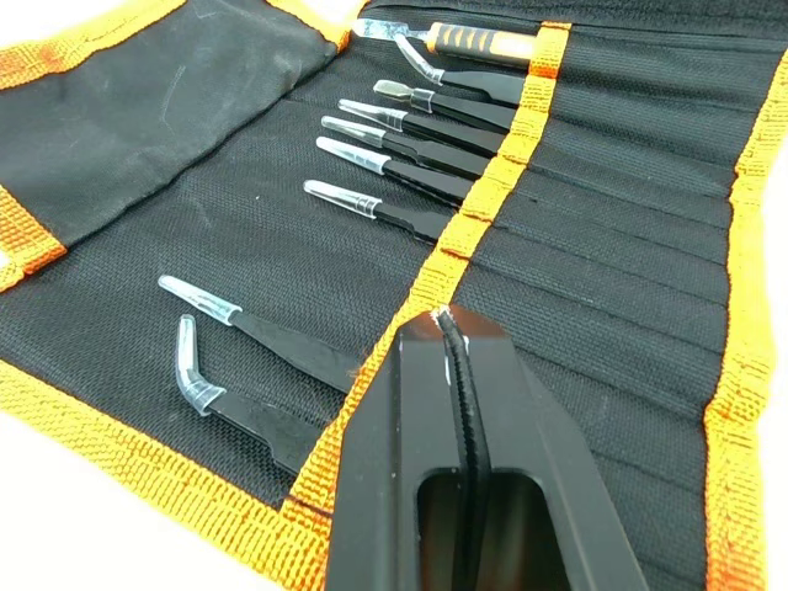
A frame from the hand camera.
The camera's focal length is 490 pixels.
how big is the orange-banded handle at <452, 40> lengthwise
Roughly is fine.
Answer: The length of the orange-banded handle at <452, 40> is about 4 cm.
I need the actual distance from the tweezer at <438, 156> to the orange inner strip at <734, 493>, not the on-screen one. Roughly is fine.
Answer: The real-world distance between the tweezer at <438, 156> and the orange inner strip at <734, 493> is approximately 11 cm.
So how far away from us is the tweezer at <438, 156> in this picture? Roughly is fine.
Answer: From where the picture was taken, the tweezer at <438, 156> is about 15 cm away.
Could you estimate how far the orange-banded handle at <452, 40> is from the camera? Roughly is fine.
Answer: The distance from the camera to the orange-banded handle at <452, 40> is 18 cm.
